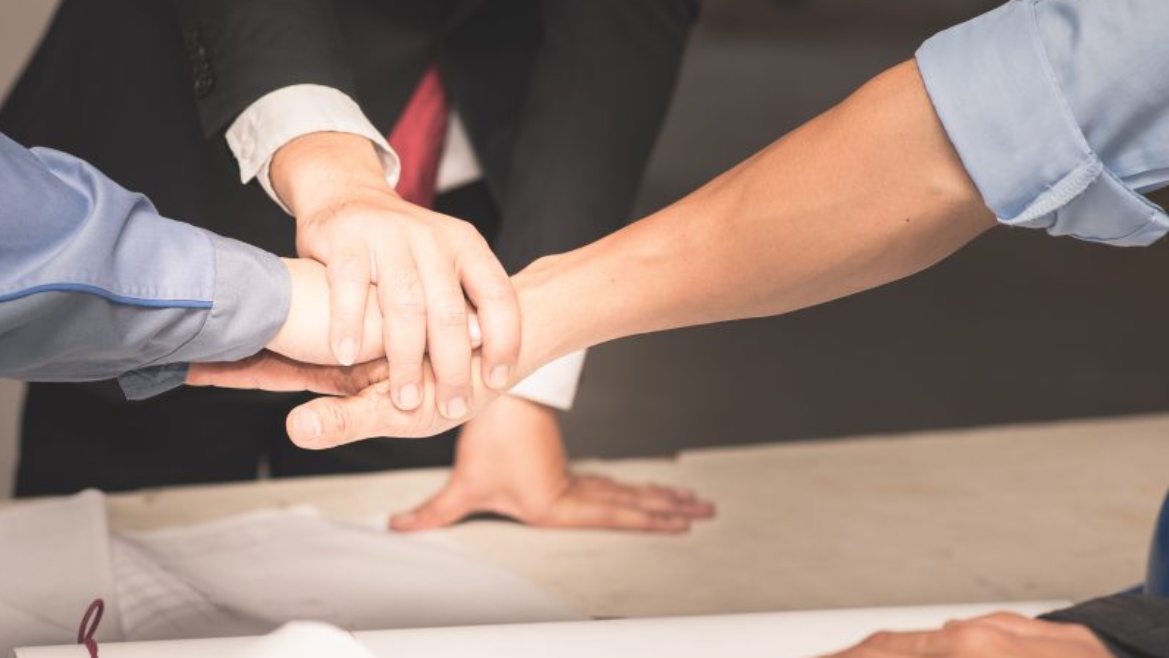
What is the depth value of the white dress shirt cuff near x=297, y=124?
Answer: 1.38 metres
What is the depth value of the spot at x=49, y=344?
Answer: 1.21 metres
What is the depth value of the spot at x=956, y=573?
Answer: 1.56 metres
